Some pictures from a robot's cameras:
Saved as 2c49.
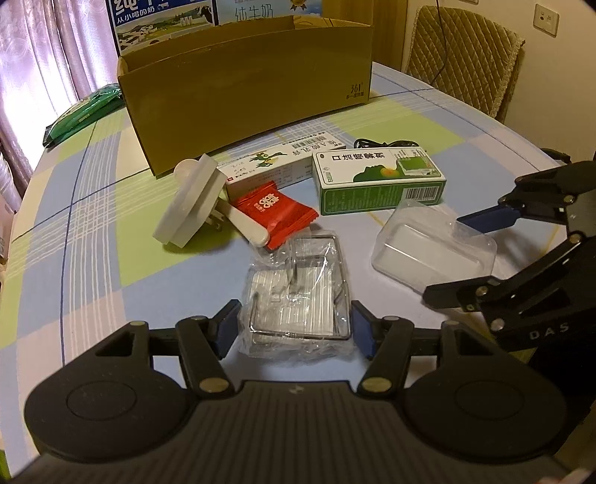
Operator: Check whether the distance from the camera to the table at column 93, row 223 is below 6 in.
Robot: nope
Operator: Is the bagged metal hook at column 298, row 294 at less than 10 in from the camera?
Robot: yep
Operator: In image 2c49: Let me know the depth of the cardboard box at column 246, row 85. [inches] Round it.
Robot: approx. 11 in
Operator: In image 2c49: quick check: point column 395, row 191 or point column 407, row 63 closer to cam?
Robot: point column 395, row 191
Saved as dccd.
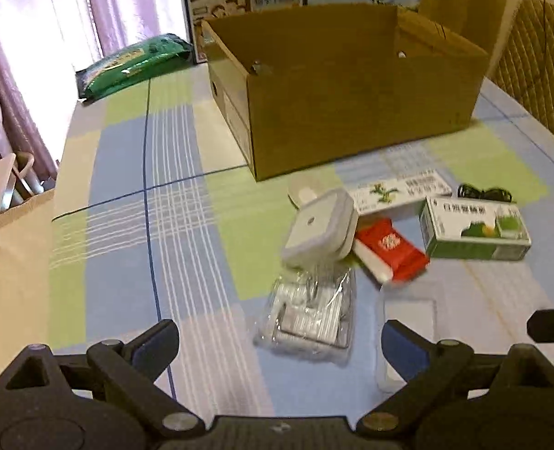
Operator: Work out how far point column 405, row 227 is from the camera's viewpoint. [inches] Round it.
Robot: approx. 13 in
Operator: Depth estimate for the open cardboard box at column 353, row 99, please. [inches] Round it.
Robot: approx. 13 in
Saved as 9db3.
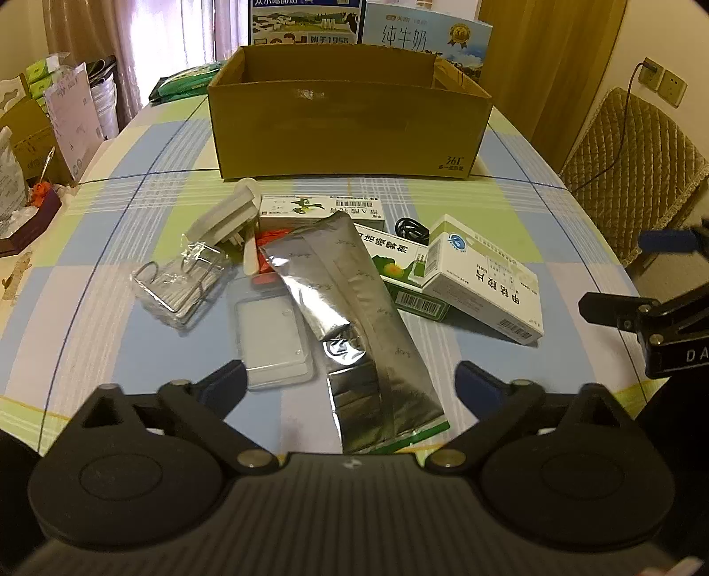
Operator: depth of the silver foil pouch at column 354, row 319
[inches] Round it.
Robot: approx. 8 in
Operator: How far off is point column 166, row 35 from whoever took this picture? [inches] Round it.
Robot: approx. 40 in
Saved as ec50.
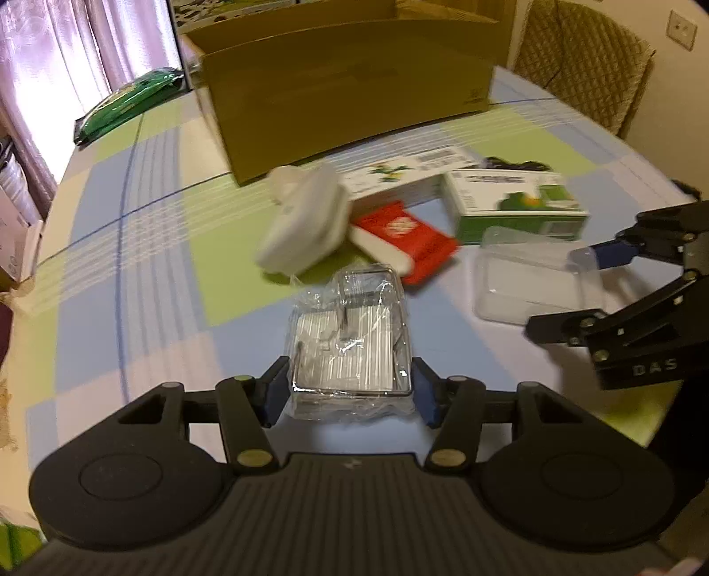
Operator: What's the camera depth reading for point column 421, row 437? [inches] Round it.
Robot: approx. 6 in
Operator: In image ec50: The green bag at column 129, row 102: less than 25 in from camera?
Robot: yep
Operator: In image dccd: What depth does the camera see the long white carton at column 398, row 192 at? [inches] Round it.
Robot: approx. 13 in
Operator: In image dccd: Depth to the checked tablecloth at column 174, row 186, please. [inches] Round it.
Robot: approx. 15 in
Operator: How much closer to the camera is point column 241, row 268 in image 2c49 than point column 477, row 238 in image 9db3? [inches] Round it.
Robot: 3 in
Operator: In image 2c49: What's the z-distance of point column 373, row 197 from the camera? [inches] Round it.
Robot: approx. 9 in
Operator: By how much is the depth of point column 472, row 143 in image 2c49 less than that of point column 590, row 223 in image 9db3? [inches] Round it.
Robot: 4 in
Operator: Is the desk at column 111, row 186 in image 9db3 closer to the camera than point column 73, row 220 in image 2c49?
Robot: nope
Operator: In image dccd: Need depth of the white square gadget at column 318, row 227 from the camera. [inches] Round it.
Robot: approx. 11 in
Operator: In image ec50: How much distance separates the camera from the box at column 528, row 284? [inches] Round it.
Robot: approx. 8 in
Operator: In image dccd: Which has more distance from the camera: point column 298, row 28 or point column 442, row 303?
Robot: point column 298, row 28
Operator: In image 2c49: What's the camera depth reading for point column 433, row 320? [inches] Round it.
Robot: approx. 7 in
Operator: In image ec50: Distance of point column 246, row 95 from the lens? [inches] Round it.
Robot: approx. 9 in
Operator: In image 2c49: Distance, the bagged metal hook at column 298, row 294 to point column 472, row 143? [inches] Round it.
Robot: approx. 14 in
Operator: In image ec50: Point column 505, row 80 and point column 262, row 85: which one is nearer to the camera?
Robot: point column 262, row 85
